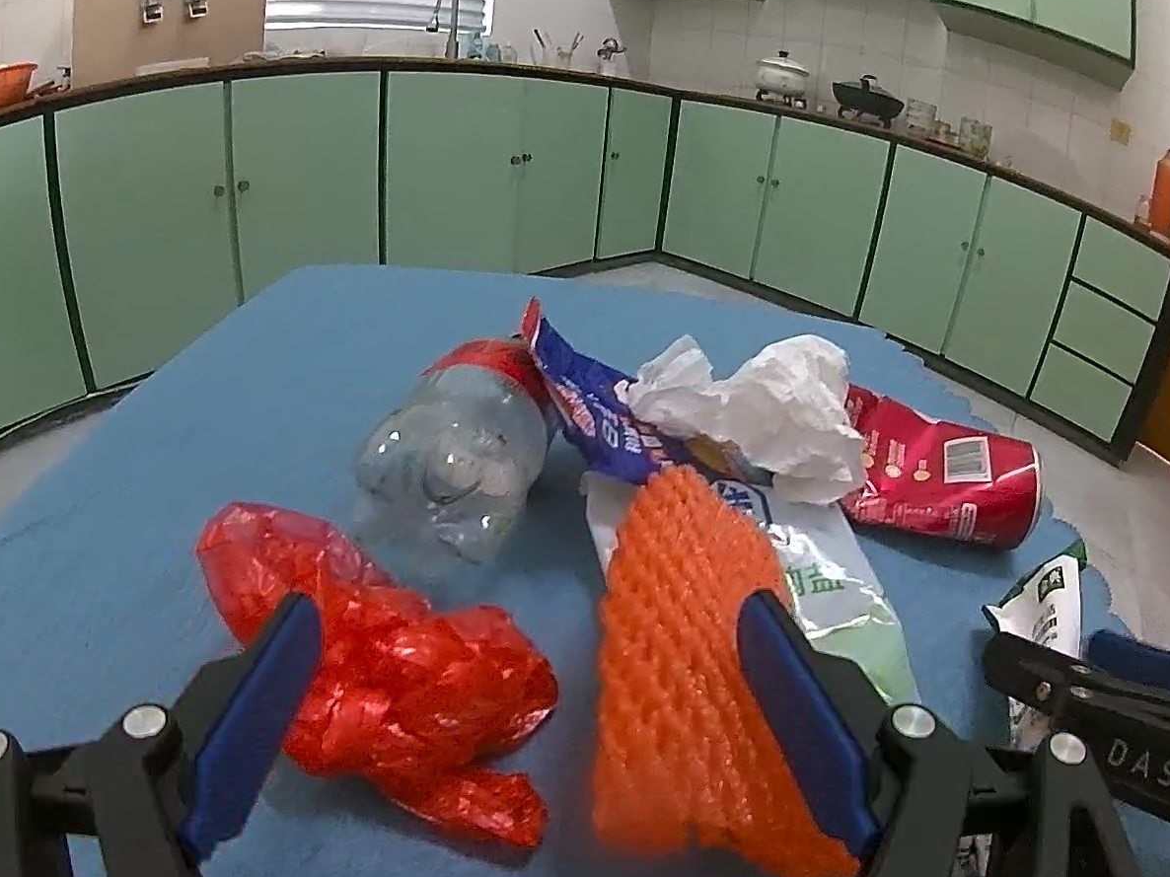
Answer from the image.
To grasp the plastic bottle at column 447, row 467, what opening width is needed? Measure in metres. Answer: 0.054 m or so.
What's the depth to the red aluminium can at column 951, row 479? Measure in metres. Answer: Maybe 0.243 m.
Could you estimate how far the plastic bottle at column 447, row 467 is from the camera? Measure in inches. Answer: 7.4 in from the camera.
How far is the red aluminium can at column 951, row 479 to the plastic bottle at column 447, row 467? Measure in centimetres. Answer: 23.5 cm or so.
